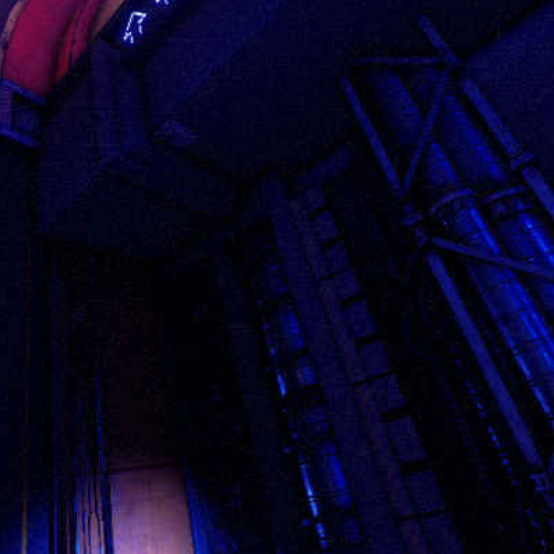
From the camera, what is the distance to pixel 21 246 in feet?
37.8

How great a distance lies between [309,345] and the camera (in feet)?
35.6

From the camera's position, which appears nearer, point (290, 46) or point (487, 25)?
point (290, 46)

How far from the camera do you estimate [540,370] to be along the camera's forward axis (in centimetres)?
704

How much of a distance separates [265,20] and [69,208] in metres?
6.75

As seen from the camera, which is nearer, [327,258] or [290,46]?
[290,46]

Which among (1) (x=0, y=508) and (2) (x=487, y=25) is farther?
(2) (x=487, y=25)

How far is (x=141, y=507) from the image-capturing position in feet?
36.0

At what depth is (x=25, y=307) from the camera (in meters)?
10.9

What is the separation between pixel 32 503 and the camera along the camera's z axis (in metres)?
9.16

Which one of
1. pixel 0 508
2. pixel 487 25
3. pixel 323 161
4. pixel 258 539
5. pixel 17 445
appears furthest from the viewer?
pixel 323 161

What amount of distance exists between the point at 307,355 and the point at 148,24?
31.7 ft

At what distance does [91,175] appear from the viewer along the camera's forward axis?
35.0ft

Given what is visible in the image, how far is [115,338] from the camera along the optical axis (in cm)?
1253

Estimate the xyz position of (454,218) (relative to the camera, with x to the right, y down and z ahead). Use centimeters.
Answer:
(307, -107, 822)

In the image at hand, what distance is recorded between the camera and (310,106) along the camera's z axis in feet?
36.3

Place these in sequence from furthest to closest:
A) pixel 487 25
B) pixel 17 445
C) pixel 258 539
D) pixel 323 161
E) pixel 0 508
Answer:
pixel 323 161 > pixel 258 539 > pixel 487 25 > pixel 17 445 > pixel 0 508

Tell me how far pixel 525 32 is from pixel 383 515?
10.8 meters

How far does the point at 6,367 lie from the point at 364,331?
825 cm

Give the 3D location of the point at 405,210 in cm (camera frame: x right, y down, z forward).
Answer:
(241, -132, 882)

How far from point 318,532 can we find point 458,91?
35.0 ft

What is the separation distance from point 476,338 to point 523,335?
666 millimetres

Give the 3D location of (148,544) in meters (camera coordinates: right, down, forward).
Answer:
(-3.12, 6.36, 10.72)
